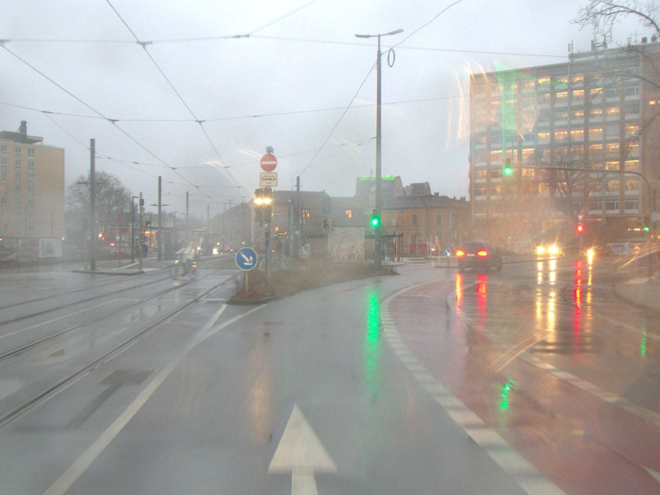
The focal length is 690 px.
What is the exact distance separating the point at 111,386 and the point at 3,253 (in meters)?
47.2

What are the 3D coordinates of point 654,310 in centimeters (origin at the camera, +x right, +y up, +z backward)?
(888, -165, -1909)

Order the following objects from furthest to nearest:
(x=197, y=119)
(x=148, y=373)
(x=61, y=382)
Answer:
1. (x=197, y=119)
2. (x=148, y=373)
3. (x=61, y=382)

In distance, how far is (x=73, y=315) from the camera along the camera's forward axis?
15.7 meters

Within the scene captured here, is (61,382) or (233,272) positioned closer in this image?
(61,382)

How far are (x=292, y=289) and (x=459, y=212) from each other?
28651 mm

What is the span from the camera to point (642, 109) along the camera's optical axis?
2981cm

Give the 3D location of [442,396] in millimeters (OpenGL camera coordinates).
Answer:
(1210, -1534, -7498)

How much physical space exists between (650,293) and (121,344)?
18962 mm

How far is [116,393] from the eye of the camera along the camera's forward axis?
24.6ft

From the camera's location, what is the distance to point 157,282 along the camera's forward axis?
60.0 feet

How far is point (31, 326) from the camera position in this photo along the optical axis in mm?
13514

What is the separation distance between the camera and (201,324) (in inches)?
728

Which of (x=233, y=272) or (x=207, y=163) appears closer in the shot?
(x=233, y=272)

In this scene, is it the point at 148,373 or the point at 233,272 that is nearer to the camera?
the point at 148,373

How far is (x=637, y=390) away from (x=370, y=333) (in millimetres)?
10876

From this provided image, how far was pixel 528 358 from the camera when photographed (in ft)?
33.7

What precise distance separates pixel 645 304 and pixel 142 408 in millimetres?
17469

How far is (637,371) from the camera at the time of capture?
9589 mm

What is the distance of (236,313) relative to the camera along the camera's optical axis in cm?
1868

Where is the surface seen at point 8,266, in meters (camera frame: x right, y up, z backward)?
(-23.65, -1.31, -50.56)

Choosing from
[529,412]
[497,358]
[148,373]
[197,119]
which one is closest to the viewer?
[529,412]

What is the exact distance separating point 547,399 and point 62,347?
289 inches
